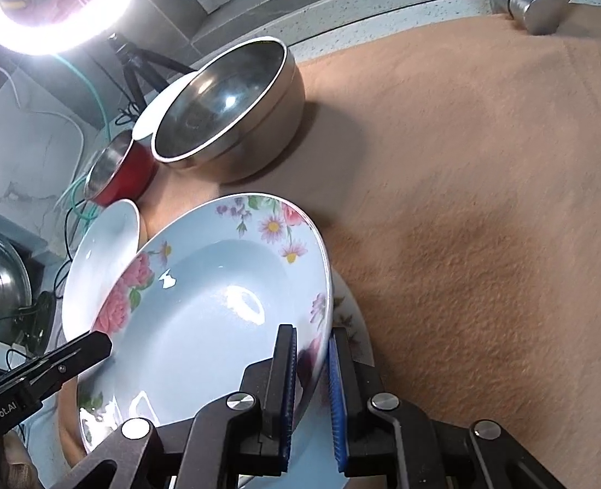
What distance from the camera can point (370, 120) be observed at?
25.4 cm

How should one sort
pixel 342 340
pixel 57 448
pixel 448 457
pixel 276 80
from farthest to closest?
pixel 57 448 > pixel 276 80 > pixel 342 340 > pixel 448 457

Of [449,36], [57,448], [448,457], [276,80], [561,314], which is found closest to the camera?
[448,457]

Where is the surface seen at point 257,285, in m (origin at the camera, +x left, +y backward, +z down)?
(0.024, -0.181, 0.022)

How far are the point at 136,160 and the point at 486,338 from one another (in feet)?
1.286

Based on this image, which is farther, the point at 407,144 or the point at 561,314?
the point at 407,144

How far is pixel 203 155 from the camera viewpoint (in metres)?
0.227

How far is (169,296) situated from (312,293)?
115 mm

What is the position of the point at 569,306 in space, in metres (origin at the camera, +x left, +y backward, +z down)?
(-0.143, -0.134, 0.033)

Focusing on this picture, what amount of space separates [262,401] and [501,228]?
163 millimetres

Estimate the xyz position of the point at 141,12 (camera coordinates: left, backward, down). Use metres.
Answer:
(0.260, -0.404, -0.379)

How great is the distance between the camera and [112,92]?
22.22 inches

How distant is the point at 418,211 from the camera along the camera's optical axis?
20.2 cm

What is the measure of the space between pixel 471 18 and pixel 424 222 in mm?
241

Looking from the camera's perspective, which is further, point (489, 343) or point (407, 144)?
point (407, 144)

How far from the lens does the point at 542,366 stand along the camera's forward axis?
0.131 m

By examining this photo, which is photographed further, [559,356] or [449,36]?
[449,36]

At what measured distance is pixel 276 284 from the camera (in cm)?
17.0

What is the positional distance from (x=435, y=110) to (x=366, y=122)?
0.057 meters

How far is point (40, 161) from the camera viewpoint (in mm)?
527

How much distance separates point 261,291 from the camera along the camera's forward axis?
0.178 metres

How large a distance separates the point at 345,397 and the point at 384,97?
24.9 centimetres

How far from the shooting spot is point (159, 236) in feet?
0.703
